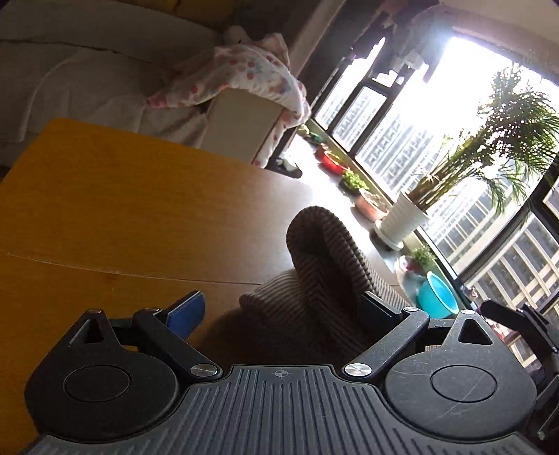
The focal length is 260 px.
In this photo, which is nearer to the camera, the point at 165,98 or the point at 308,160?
the point at 165,98

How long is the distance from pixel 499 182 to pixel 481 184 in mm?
200

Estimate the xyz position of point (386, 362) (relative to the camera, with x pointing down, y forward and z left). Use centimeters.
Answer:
(3.7, 6.3, -3.0)

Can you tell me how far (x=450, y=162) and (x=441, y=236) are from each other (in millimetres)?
660

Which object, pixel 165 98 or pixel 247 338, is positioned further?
pixel 165 98

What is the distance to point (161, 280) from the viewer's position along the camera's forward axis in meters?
0.202

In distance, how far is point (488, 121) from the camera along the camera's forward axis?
4.638ft

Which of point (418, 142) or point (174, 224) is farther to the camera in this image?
point (418, 142)

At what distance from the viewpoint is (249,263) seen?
27.8 centimetres

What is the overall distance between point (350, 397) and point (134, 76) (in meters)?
1.060

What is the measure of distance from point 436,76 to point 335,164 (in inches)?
56.81

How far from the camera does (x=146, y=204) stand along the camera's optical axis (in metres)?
0.256

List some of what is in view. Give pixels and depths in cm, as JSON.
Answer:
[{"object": "bench", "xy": [140, 210], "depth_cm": 24.5}]

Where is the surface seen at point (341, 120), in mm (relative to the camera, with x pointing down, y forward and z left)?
(-1540, 3341, -850)

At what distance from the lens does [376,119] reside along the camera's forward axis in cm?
276.4

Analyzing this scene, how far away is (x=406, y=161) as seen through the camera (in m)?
2.431

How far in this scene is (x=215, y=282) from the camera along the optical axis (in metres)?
0.234

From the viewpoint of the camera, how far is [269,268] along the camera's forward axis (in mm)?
288
